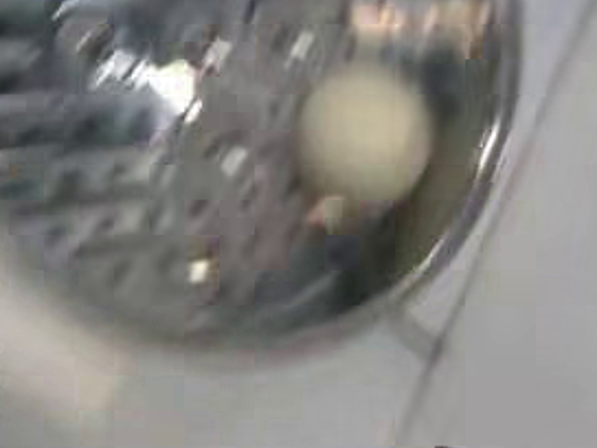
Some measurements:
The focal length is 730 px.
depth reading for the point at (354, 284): 370 mm
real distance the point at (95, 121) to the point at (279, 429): 300 mm
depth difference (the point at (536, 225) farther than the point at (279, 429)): 105 mm
